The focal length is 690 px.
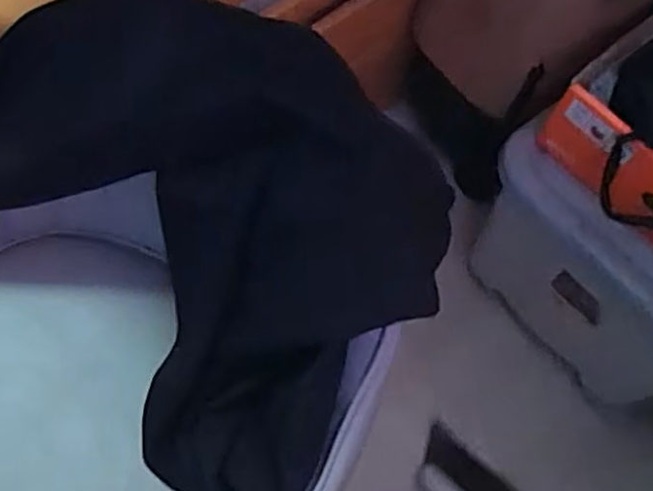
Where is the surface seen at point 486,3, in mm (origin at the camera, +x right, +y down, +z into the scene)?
(214, -347, 1042)

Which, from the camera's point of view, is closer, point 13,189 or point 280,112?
point 280,112

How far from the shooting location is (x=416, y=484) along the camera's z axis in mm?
1104

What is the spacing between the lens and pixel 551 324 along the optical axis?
3.686ft

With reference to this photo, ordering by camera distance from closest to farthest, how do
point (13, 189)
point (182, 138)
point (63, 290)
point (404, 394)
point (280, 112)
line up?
1. point (280, 112)
2. point (182, 138)
3. point (13, 189)
4. point (63, 290)
5. point (404, 394)

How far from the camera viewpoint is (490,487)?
1078mm

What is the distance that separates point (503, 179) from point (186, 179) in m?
0.623

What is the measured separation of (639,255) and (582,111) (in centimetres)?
18.5

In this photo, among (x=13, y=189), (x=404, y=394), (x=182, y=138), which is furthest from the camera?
(x=404, y=394)

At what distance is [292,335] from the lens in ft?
1.608

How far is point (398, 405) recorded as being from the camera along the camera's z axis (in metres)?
1.115

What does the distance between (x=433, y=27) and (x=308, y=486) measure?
82.4cm

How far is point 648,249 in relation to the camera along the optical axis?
2.972 ft

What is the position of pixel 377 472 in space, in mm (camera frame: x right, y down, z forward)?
(64, 347, 1115)

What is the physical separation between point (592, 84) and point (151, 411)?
0.704 meters

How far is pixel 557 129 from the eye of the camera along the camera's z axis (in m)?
0.944

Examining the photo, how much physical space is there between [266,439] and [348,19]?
2.475ft

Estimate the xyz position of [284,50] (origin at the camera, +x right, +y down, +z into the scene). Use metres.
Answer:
(-0.033, -0.135, 0.477)

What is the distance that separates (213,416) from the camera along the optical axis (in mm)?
580

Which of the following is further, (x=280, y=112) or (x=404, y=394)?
(x=404, y=394)

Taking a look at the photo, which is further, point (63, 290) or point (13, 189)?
point (63, 290)

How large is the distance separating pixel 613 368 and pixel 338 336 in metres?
0.729

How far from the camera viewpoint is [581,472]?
3.786 ft
